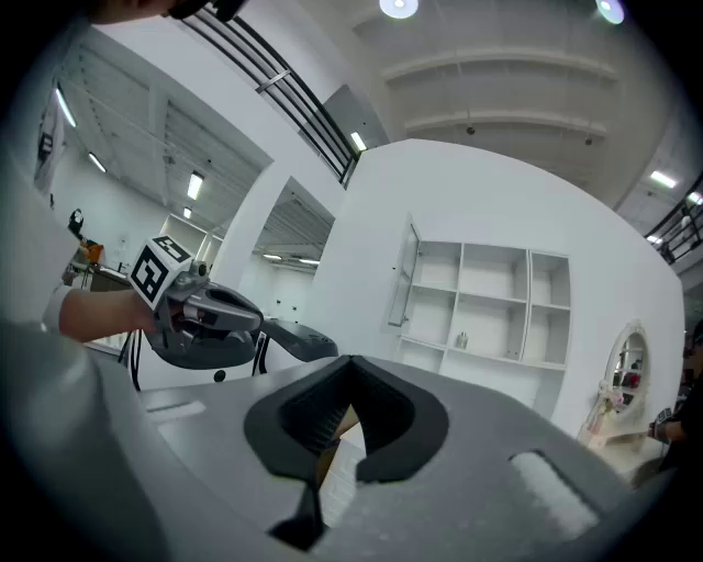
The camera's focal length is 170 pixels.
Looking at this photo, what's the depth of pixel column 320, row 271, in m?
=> 1.81 m.
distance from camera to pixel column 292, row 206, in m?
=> 2.17 m.
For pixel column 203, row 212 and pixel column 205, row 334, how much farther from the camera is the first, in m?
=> 3.10 m.
